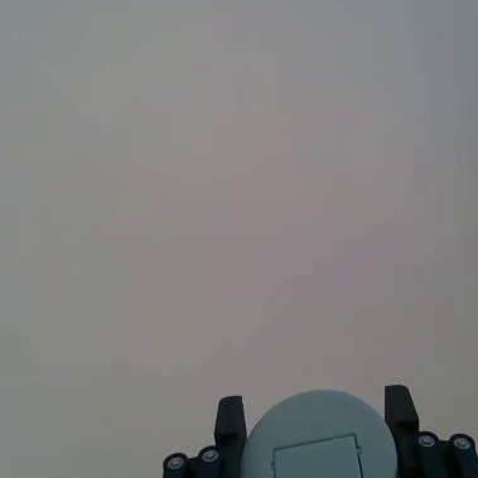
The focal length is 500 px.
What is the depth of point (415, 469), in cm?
16.0
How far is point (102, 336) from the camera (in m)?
0.358
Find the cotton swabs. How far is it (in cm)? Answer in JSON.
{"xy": [320, 463], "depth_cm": 16.6}
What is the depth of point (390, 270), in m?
0.508
